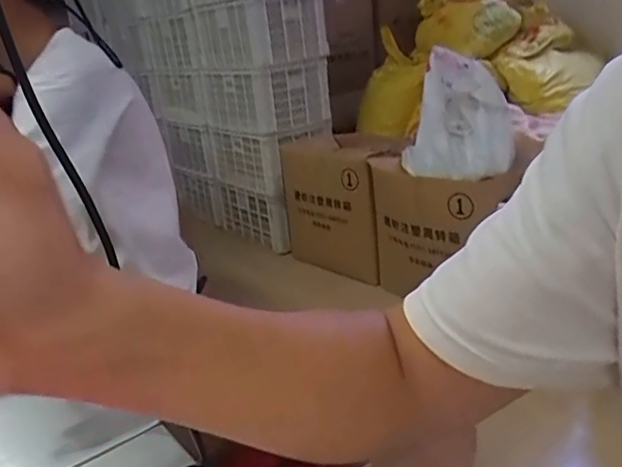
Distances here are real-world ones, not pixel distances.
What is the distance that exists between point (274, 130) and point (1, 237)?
2.434 metres

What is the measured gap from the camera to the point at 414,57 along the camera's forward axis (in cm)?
274.7

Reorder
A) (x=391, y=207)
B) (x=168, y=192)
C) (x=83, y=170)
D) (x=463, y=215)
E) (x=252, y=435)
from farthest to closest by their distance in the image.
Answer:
(x=391, y=207) > (x=463, y=215) > (x=168, y=192) > (x=83, y=170) > (x=252, y=435)

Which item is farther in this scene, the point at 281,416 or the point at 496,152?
the point at 496,152

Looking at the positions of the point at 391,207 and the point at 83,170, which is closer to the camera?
the point at 83,170

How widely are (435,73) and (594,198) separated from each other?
5.570 ft

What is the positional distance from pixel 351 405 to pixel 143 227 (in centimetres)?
70.0

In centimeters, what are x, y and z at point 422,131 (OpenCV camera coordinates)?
(40.9, -37.2, 204.1)

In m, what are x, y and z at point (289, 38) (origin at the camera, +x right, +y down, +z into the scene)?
(-0.097, -0.881, 2.518)

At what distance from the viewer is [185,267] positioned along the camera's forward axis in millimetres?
1086

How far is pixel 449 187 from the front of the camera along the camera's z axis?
1.827 metres

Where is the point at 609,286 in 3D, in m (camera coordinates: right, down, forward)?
(0.148, 0.026, 0.276)

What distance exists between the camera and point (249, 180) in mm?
2929

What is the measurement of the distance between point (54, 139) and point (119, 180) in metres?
0.573

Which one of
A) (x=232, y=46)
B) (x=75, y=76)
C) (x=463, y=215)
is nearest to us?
(x=75, y=76)

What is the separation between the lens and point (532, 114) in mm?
2572

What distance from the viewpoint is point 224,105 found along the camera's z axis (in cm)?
270.8

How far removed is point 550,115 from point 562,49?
1.097 feet

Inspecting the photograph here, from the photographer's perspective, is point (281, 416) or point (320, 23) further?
point (320, 23)

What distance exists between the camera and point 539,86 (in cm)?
245.8

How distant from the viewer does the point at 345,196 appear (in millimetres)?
2257

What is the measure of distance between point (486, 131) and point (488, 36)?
0.866 m

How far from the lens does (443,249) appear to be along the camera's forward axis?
195.7 centimetres
